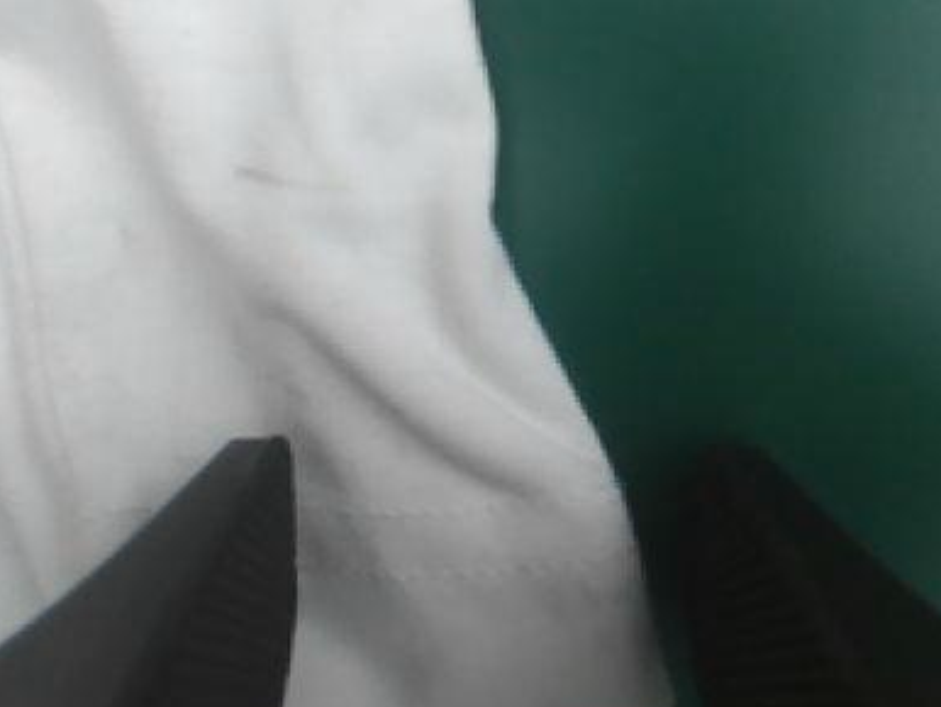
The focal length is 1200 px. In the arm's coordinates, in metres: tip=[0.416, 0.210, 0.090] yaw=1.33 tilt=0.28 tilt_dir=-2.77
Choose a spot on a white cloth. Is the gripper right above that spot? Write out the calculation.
White cloth: pixel (101, 120)
Going straight down, the gripper lands at: (494, 528)
Error right in the picture: about -0.039 m
Error up in the picture: about 0.040 m
Picture right, in the arm's axes = (cos(yaw), sin(yaw)) = (cos(1.33), sin(1.33)) = (0.238, 0.971)
Picture up, in the arm's axes = (-sin(yaw), cos(yaw)) = (-0.971, 0.238)
Move = error right * picture right + error up * picture up = -0.039 * (0.238, 0.971) + 0.040 * (-0.971, 0.238) = (-0.048, -0.028) m
New position = tip + move = (0.416, 0.210) + (-0.048, -0.028) = (0.368, 0.182) m
Distance to move = sqrt((-0.048)^2 + (-0.028)^2) = 0.056 m
Lined up (within 0.02 m)? 0.056 >= 0.02, so no
